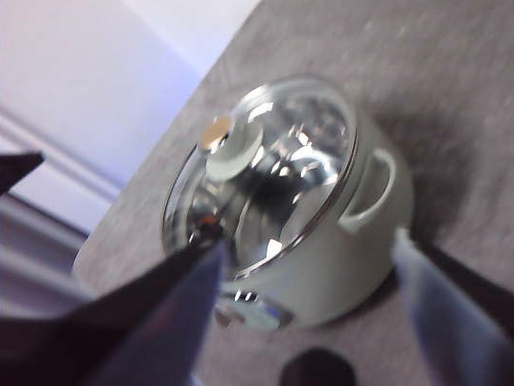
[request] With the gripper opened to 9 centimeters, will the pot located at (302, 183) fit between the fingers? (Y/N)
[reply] N
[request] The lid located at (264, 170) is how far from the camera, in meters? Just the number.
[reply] 0.509
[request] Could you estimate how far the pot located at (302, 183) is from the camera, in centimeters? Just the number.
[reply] 52.4
